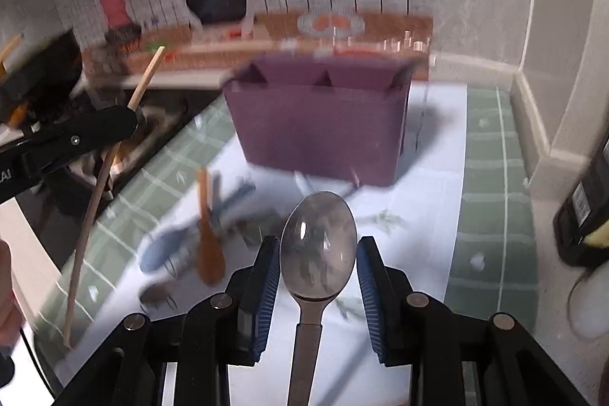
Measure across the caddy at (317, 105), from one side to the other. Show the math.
Physical size ≈ 13.1 cm
Edge pixels: (313, 176), (320, 56)
Size in the image = √((320 - 313)² + (176 - 56)²) = 120 px
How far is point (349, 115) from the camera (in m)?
0.254
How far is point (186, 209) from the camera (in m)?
0.315
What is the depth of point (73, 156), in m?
0.110
